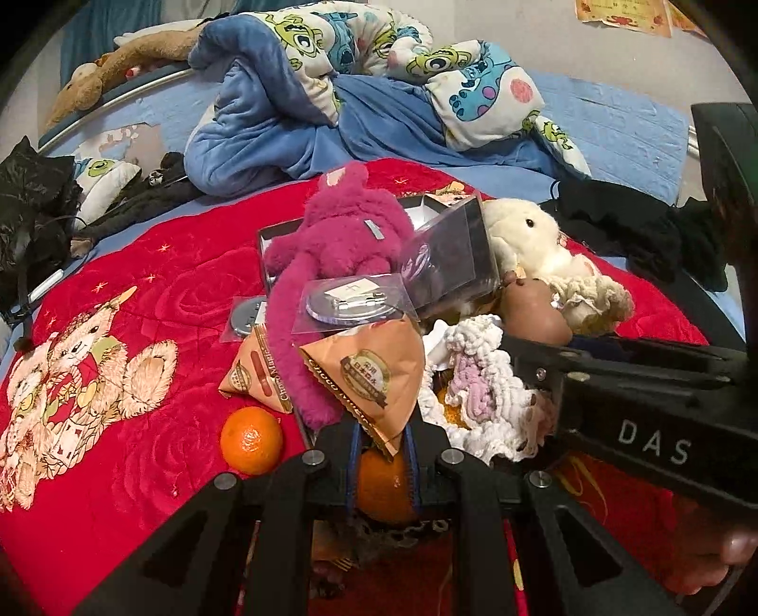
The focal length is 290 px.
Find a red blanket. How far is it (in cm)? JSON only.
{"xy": [143, 433], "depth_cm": 14.6}
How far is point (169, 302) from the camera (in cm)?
26.5
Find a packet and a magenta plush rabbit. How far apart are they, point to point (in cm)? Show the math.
Packet: at (372, 366), depth ≈ 9.8 cm
Magenta plush rabbit: at (332, 244), depth ≈ 18.8 cm
Difference in the image plane ≈ 7.4 cm
Depth difference = 18.8 − 9.8 = 9.0 cm
Total distance = √(difference in the image plane² + depth difference²) = √(7.4² + 9.0²) = 11.7 cm
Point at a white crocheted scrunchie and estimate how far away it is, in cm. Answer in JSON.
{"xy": [511, 426], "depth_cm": 9.7}
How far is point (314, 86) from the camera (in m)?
0.504
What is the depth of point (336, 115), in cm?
60.4
